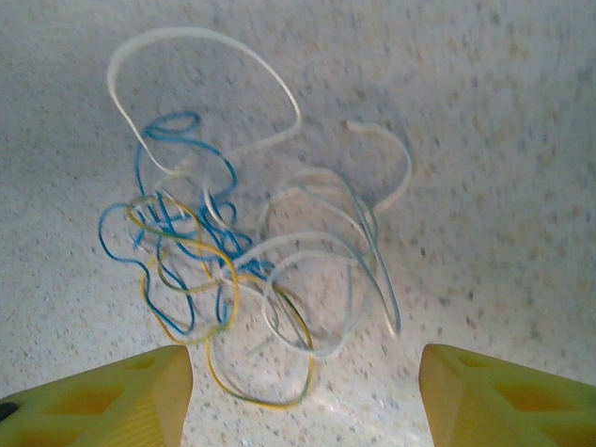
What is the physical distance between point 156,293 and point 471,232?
0.597 ft

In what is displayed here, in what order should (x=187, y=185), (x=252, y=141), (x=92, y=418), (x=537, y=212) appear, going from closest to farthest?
(x=92, y=418), (x=537, y=212), (x=252, y=141), (x=187, y=185)

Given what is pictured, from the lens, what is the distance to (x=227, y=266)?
20.1 cm

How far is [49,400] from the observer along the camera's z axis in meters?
0.07

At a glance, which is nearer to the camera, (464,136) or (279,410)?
(464,136)

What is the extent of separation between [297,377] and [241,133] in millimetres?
131

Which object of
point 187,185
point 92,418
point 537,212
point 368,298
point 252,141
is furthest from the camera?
point 187,185

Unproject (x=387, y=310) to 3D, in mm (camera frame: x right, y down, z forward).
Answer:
(38, 37, 156)

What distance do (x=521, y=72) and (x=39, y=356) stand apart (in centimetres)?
36.8

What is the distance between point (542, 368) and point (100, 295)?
0.26 m

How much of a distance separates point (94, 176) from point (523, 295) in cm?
27.8

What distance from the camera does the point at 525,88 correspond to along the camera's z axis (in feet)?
0.45

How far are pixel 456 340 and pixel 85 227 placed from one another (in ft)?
0.85

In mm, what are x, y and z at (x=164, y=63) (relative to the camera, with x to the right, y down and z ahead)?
(-88, -105, 242)

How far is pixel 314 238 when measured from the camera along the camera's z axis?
17.6 cm

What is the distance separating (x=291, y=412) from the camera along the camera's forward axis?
6.89 inches

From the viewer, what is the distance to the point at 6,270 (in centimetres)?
32.9

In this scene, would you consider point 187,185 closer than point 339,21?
No

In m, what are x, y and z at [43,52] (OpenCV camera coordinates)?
(-0.224, -0.151, 0.324)

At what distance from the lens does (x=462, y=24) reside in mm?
150

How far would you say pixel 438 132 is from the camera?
0.15 metres

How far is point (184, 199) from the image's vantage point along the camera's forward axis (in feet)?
0.73

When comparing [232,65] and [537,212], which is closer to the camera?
[537,212]
